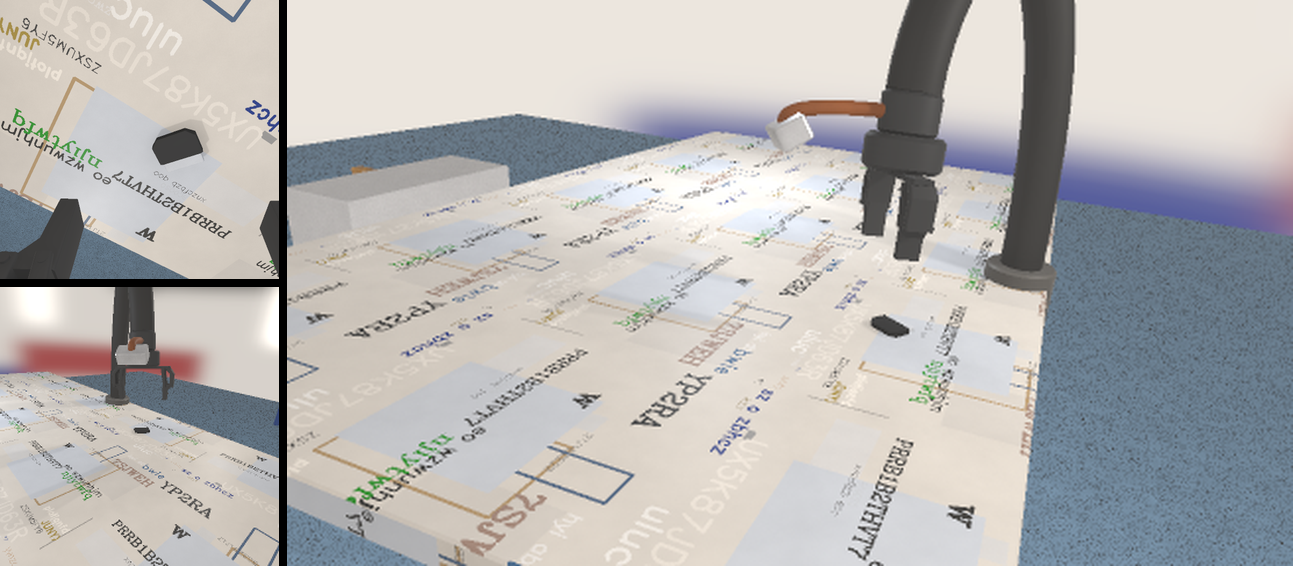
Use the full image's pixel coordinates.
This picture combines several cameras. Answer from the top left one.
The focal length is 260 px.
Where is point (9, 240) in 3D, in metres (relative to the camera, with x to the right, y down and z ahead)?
(-0.830, 0.648, 1.693)

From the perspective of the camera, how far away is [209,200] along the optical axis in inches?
9.68

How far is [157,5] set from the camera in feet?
0.554

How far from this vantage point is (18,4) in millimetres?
184

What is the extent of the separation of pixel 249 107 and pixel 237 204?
10.3cm

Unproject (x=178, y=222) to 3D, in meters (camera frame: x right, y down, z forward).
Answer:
(0.041, 0.087, 0.268)

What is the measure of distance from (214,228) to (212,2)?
0.212 metres

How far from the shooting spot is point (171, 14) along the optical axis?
6.70 inches

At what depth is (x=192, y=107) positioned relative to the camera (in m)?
0.201

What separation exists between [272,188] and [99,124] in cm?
16.7

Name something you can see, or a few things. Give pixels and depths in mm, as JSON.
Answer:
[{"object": "plug", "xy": [178, 149], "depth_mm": 214}]

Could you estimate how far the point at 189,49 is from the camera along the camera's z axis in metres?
0.179

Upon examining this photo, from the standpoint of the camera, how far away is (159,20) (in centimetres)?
17.3

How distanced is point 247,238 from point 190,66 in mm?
194

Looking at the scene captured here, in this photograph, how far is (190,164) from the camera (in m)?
0.221
